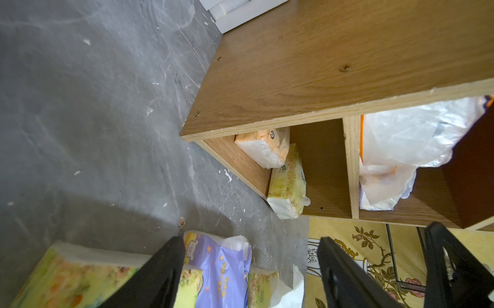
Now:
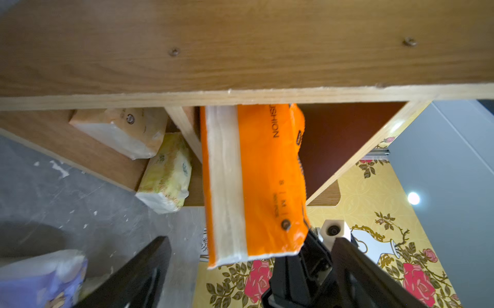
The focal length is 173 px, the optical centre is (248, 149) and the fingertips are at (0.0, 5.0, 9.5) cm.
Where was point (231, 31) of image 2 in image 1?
[403, 31]
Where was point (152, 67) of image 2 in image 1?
[329, 86]
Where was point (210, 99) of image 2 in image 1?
[401, 103]
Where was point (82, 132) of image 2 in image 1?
[240, 148]
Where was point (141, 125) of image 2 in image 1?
[278, 139]
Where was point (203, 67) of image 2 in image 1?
[387, 74]
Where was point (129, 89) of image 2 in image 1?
[317, 107]
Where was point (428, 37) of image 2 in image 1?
out of view
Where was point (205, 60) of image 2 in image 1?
[386, 67]
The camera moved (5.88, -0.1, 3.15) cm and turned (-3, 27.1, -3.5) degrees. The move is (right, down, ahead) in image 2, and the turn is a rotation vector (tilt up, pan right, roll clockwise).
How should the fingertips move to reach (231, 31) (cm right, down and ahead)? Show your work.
Same point in image 1: (403, 31)
Lens distortion: small
With the camera's turn undone = (403, 31) rotated by (3, -27.1, 3.5) degrees = (301, 54)
Parallax in x = 301 - 231 = 70 px
Pixels from centre = 301 - 248 = 53 px
Depth = (focal length * move right - pixels from centre * move ahead) / parallax = (173 * 5.88 - 53 * 3.15) / 70 = (1017.24 - 166.95) / 70 = 850.29 / 70 = 12.1 cm
Right of the camera ~ -1.2 cm
Down from the camera ~ -7.7 cm
From the fingertips = (right, down, depth) - fingertips = (-1.2, -7.7, 12.1) - (0.0, 5.0, 9.5) = (-1.2, -12.7, 2.6) cm
Is that point where the fingertips would close? no
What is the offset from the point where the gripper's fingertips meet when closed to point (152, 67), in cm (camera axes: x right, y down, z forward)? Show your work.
Same point in image 1: (329, 86)
Lens distortion: small
With the camera's turn undone = (329, 86) rotated by (3, -27.1, 3.5) degrees = (246, 85)
Parallax in x = 246 - 152 = 94 px
Pixels from centre = 246 - 248 = -2 px
Depth = (focal length * move right - pixels from centre * move ahead) / parallax = (173 * 5.88 - (-2) * 3.15) / 94 = (1017.24 - (-6.3)) / 94 = 1023.54 / 94 = 10.9 cm
Right of the camera ~ -6.0 cm
Down from the camera ~ -4.9 cm
From the fingertips = (right, down, depth) - fingertips = (-6.0, -4.9, 10.9) - (0.0, 5.0, 9.5) = (-6.0, -9.9, 1.4) cm
Is that point where the fingertips would close? no
